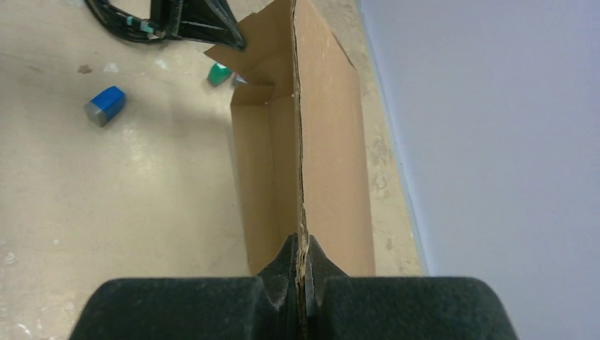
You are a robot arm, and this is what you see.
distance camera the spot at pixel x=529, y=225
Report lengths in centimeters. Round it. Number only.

51

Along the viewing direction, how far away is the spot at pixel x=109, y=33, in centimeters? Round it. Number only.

46

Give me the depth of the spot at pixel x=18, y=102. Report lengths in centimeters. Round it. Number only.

39

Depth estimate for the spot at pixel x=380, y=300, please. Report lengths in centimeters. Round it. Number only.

3

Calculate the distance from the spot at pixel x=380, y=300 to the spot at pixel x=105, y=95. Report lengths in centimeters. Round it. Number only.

47

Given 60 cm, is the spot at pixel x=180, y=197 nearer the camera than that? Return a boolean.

True

